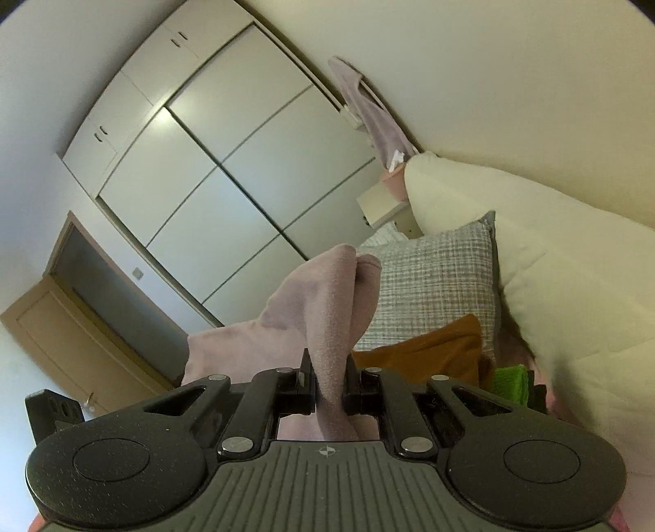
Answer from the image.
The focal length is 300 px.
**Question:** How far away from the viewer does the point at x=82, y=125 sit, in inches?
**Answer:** That's 61.7 inches.

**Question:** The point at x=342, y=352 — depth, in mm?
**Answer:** Estimated at 107 millimeters.

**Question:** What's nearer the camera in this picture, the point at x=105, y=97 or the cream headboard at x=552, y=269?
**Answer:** The cream headboard at x=552, y=269 is nearer the lens.

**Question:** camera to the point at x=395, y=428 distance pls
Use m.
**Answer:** 0.062 meters or so.

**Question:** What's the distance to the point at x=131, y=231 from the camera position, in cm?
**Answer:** Roughly 202.3 centimeters.

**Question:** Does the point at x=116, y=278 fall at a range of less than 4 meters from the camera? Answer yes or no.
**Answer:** Yes

